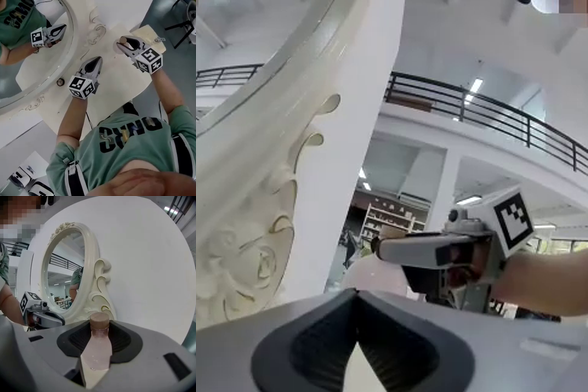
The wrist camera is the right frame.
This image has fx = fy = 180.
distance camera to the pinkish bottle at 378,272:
20 cm.
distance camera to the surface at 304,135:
18 cm.
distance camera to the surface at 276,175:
15 cm.
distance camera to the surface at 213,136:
8 cm.
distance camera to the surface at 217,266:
10 cm.
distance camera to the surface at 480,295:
21 cm.
